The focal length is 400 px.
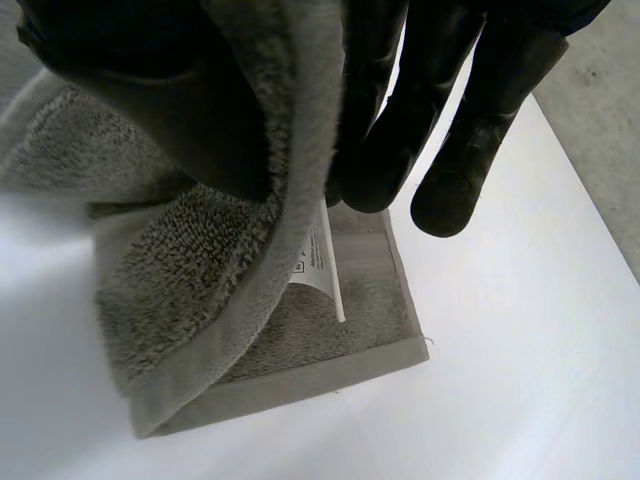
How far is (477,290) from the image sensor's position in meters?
0.359

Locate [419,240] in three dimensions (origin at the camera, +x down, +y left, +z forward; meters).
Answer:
(0.003, -0.088, 0.338)

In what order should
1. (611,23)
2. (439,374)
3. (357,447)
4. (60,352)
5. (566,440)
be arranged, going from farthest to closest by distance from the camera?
(611,23), (566,440), (439,374), (357,447), (60,352)

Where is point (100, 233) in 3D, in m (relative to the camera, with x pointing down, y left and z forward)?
(-0.002, 0.112, 0.203)

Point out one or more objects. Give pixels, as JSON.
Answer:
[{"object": "white label", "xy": [321, 260]}, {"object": "towel", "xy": [201, 280]}]

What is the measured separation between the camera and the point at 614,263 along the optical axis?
0.559 metres

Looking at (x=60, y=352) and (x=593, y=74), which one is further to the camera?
(x=593, y=74)

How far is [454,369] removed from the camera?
1.027ft

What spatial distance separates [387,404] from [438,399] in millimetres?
50

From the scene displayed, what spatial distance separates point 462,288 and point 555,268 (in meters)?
0.183

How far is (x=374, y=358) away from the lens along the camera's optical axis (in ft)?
0.894

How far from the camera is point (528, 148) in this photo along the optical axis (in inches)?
20.99

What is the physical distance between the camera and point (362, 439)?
25.3cm

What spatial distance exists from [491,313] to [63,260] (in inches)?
13.20

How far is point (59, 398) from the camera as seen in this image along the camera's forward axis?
0.182 meters

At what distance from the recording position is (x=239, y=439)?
0.216 meters

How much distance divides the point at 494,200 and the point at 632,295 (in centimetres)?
31.0

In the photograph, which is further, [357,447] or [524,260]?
[524,260]
